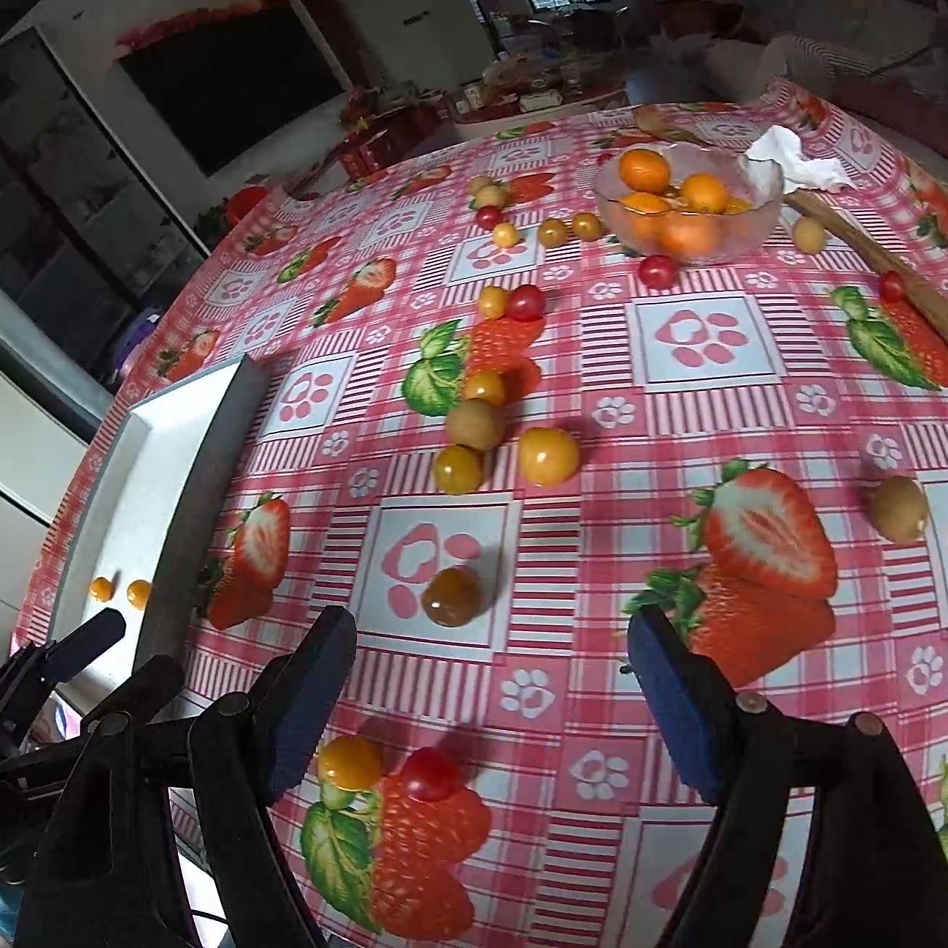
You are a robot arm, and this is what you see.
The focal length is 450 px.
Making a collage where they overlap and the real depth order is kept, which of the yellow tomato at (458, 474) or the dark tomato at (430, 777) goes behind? the yellow tomato
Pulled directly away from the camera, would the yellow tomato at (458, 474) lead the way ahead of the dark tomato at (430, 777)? yes
